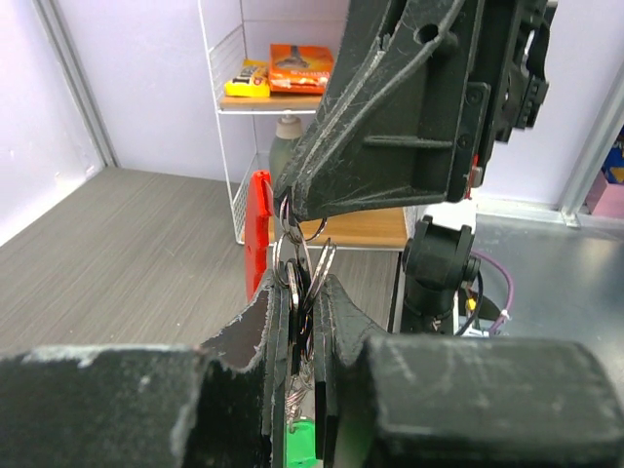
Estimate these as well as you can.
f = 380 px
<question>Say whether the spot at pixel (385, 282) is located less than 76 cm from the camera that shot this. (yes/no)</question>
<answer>Yes.</answer>
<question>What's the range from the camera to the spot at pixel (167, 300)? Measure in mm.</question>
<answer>580 mm.</answer>
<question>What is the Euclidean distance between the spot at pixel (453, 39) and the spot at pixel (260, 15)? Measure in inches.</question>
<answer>23.3 in.</answer>
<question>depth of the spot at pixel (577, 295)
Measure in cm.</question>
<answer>56.4 cm.</answer>
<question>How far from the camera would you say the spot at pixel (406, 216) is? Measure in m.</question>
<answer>0.696 m.</answer>
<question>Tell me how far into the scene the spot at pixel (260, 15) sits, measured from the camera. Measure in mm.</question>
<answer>634 mm.</answer>
